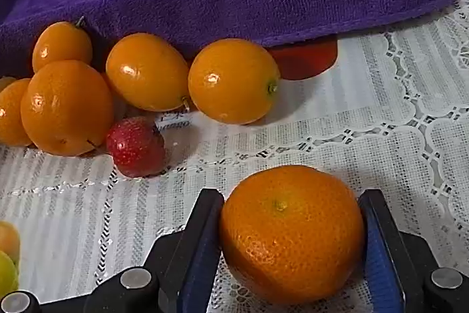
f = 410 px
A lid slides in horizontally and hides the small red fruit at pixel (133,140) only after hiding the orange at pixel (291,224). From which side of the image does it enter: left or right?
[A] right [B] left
A
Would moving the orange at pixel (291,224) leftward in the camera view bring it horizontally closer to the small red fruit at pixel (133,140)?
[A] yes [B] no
A
